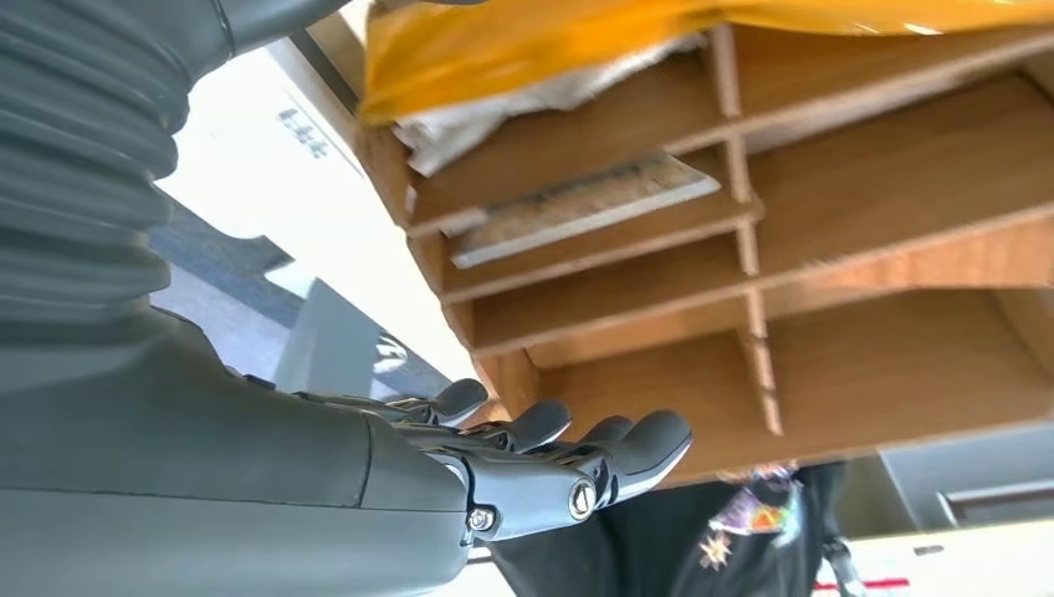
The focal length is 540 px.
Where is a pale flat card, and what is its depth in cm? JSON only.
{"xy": [584, 210], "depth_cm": 16.1}
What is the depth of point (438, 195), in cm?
17.1
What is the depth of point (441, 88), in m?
0.153
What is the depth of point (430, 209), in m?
0.170
